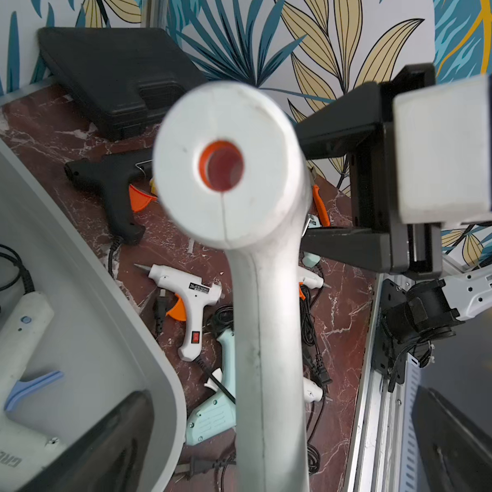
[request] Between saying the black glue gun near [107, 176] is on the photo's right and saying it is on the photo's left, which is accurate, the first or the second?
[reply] The second
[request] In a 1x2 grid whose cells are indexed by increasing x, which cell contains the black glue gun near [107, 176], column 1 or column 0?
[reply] Column 0
